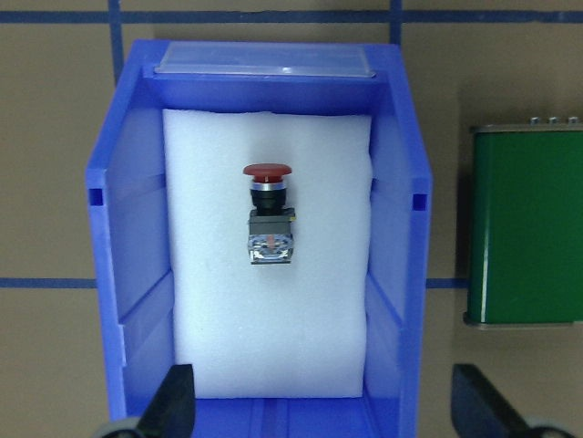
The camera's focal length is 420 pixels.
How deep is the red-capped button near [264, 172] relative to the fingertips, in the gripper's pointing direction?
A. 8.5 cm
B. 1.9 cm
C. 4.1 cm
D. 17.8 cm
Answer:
D
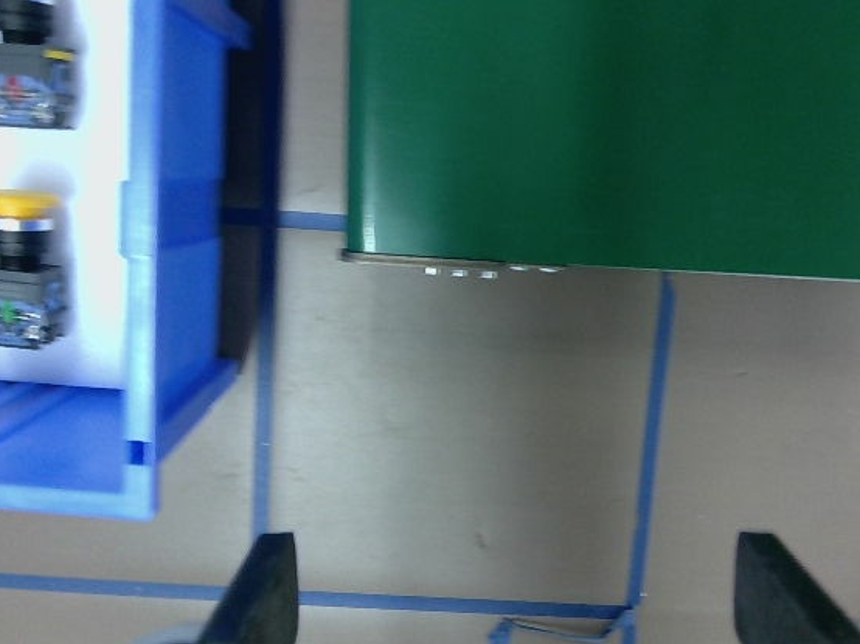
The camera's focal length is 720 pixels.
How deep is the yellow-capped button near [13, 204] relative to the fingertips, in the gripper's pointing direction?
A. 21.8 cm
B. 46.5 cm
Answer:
A
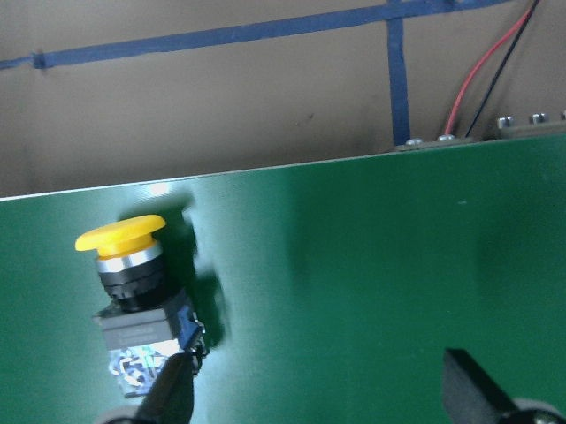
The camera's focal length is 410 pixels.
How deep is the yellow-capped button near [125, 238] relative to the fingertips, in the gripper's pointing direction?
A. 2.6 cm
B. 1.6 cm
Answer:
A
